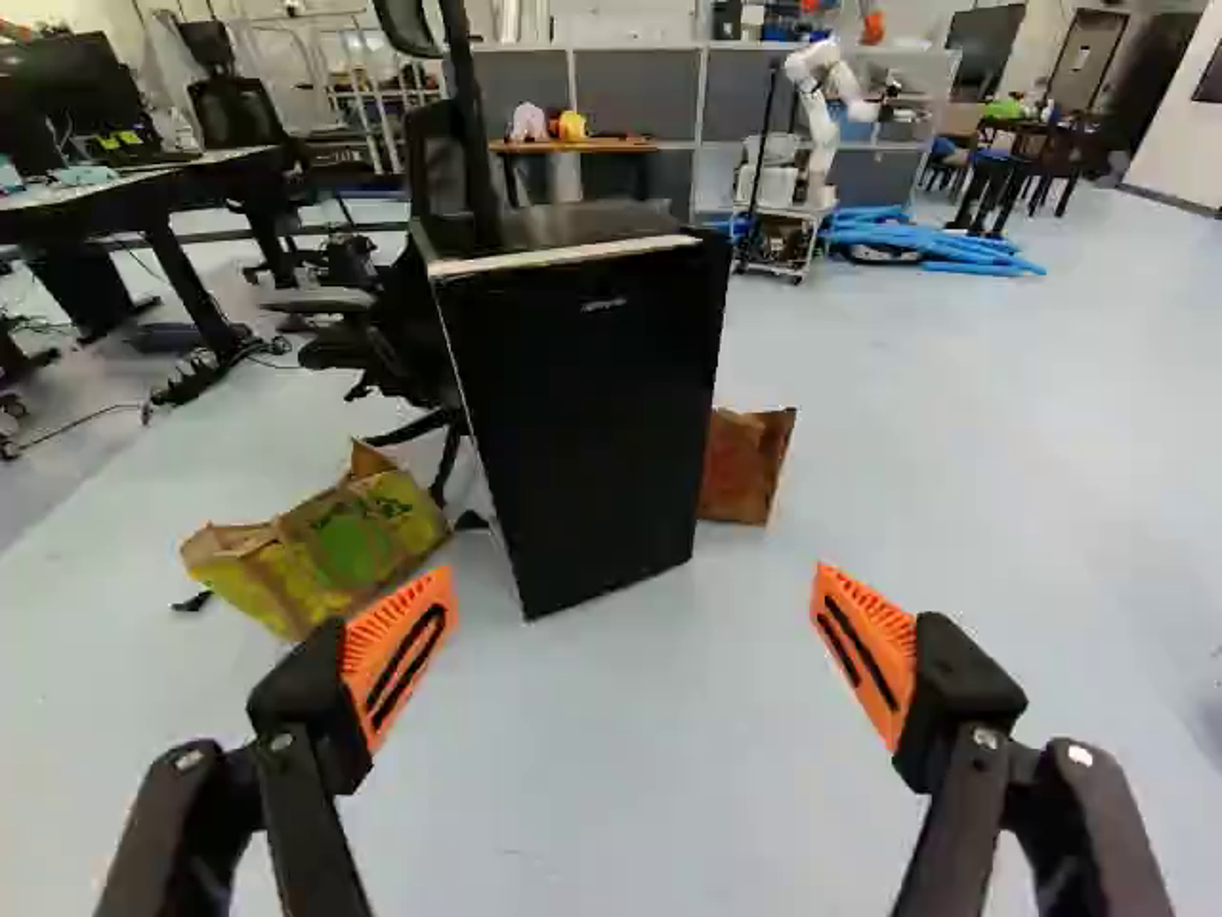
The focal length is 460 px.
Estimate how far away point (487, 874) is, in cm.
75.0
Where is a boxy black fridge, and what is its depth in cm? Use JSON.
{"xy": [581, 411], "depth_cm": 78.6}
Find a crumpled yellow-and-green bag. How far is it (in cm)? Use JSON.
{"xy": [346, 543], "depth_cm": 108.7}
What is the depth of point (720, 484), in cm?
129.2
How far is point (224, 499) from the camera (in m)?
1.444
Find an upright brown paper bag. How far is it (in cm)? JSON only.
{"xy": [743, 467], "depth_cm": 126.7}
